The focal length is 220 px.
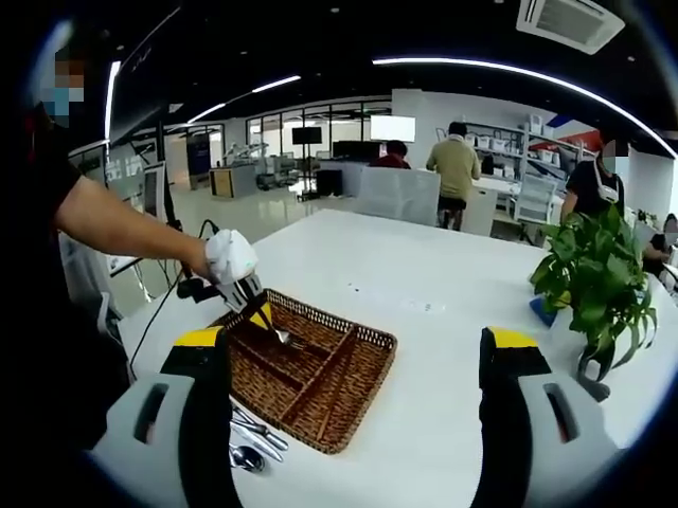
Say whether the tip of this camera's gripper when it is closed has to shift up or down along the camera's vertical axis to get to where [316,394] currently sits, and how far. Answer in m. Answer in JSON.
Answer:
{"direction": "down", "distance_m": 0.222}

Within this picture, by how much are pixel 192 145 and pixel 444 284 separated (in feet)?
21.797

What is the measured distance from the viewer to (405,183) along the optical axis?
116.5 centimetres

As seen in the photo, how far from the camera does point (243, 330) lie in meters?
0.444

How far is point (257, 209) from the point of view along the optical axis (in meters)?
3.860

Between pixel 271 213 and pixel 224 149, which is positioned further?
pixel 224 149

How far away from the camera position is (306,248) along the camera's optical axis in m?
0.877

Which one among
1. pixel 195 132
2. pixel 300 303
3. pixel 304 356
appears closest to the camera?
pixel 304 356

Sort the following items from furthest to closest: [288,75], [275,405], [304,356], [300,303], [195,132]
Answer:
[195,132] > [288,75] > [300,303] > [304,356] > [275,405]

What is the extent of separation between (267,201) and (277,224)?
55.41 inches

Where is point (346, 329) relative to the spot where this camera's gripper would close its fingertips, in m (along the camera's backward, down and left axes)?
(-0.322, 0.146, 0.019)

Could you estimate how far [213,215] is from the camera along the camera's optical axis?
3.548m

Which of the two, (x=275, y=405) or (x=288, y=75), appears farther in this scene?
(x=288, y=75)

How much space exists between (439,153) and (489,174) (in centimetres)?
300.0

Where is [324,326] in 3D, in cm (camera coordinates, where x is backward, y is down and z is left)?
(-47.7, 20.6, 5.9)

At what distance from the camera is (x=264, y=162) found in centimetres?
501.0

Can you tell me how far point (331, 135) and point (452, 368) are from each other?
18.709 feet

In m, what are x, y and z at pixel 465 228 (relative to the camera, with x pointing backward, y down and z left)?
(-2.650, -0.100, -1.496)

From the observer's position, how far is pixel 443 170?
6.895 feet

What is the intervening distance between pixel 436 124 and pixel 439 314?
4.913m

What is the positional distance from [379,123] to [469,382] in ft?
10.117

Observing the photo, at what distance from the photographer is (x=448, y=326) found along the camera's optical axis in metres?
0.494

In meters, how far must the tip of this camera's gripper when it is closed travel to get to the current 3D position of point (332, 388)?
0.303

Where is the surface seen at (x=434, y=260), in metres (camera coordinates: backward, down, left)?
(-0.794, 0.094, -0.315)

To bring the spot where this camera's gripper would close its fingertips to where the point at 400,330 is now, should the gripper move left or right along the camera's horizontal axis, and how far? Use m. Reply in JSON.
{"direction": "right", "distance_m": 0.109}

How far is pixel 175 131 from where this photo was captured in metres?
4.236

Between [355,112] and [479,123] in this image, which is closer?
[479,123]
